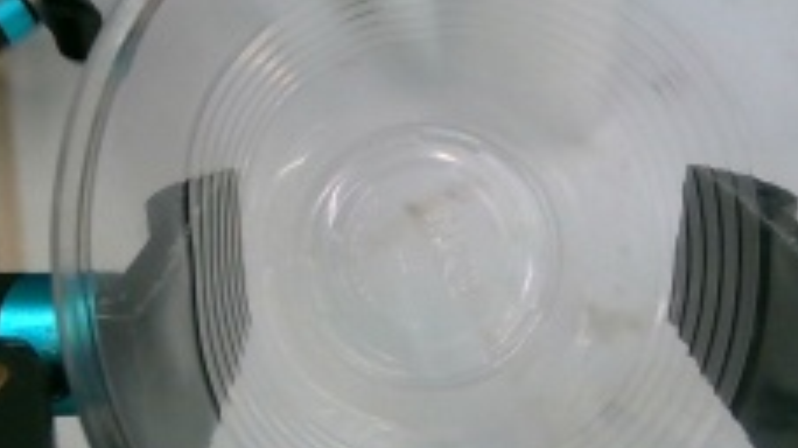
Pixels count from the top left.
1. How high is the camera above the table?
0.215 m.
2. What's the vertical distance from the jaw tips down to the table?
0.125 m.
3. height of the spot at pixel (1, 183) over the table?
0.000 m.
